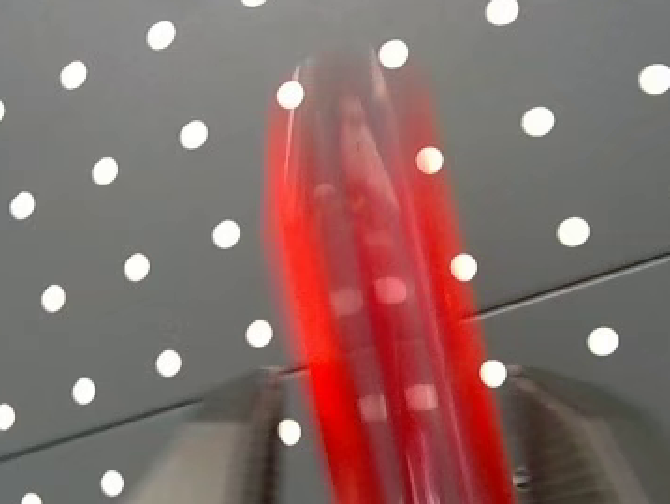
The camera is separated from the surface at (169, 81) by 174 millimeters.
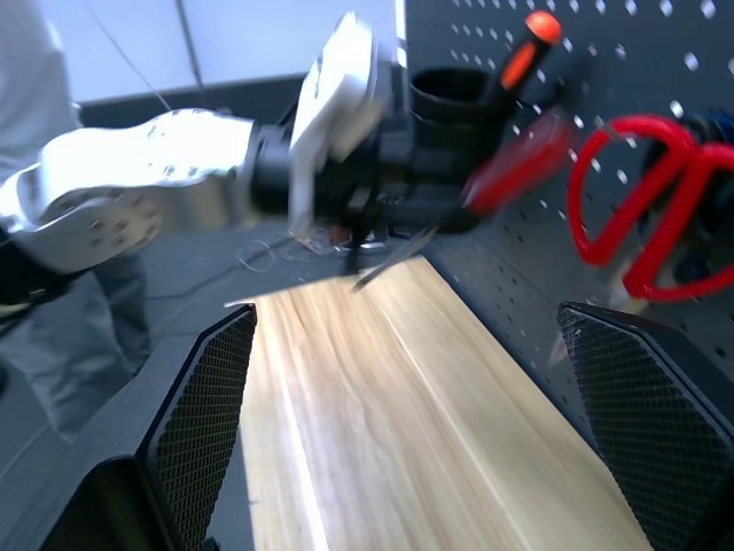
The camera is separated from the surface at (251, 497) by 372 millimeters.
